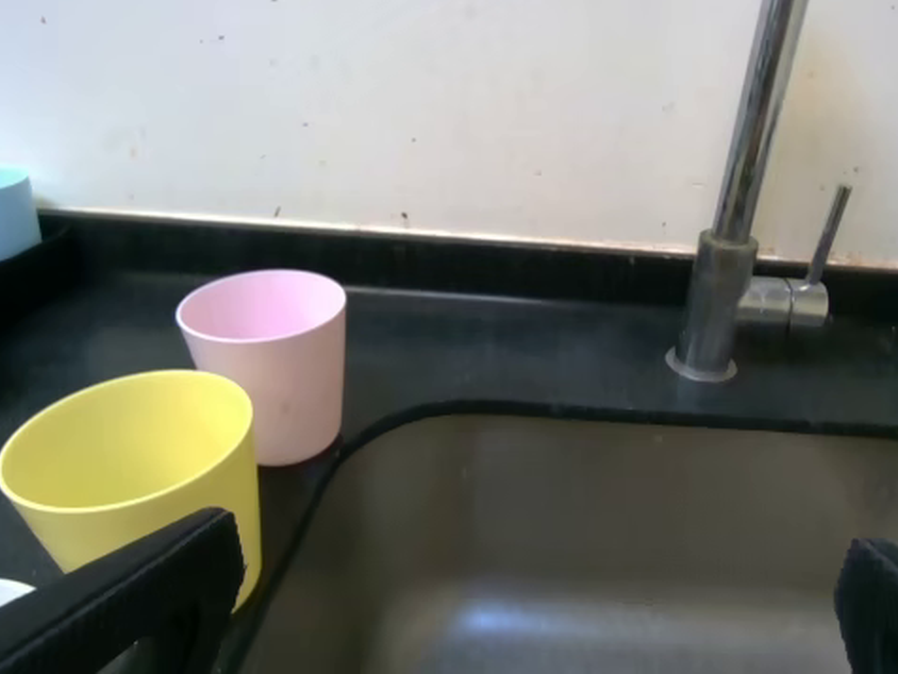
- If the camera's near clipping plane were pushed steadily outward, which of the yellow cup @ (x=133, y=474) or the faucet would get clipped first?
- the yellow cup
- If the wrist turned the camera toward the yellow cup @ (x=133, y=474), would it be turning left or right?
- left
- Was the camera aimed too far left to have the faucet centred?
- yes
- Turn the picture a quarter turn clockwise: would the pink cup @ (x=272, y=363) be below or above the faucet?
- above
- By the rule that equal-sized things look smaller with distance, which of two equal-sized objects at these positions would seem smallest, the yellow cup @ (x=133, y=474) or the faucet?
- the faucet
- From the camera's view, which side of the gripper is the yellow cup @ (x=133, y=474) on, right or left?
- left
